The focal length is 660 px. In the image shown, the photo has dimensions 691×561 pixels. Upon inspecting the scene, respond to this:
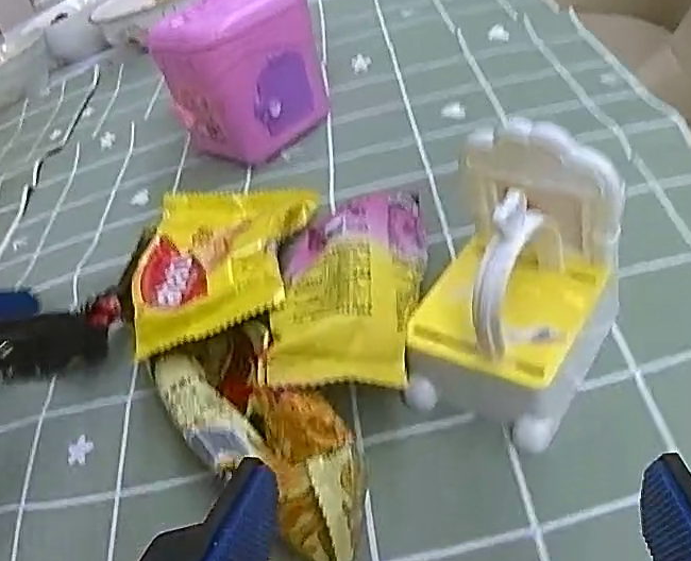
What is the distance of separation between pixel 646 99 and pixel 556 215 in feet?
0.603

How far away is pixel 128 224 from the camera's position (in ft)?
1.241

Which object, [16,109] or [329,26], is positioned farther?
[16,109]

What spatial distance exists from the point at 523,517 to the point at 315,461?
0.215 feet

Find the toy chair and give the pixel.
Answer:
(523,290)

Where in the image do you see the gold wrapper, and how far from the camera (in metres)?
(321, 492), 0.176 metres

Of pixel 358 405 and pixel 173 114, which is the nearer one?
pixel 358 405

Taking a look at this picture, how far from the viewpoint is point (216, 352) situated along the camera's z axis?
243 mm

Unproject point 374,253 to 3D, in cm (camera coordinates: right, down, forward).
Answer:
(1.1, -1.0, 24.0)

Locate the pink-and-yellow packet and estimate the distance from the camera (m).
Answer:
(353, 279), 0.228 m

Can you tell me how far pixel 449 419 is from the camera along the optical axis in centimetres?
22.0

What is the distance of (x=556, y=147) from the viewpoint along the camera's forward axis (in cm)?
19.1

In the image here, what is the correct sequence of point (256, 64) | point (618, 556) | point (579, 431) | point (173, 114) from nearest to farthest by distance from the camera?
point (618, 556) < point (579, 431) < point (256, 64) < point (173, 114)

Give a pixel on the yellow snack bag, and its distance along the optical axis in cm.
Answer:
[209,279], 25.8 cm

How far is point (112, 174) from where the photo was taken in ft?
1.435

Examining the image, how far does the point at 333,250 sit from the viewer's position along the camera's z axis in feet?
0.810

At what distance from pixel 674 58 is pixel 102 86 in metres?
0.784

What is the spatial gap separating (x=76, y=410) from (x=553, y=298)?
209mm

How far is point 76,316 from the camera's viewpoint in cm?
24.9

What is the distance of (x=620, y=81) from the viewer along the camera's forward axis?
35.7 cm

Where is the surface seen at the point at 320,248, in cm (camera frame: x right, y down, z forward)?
(-1.0, -1.2, 25.5)
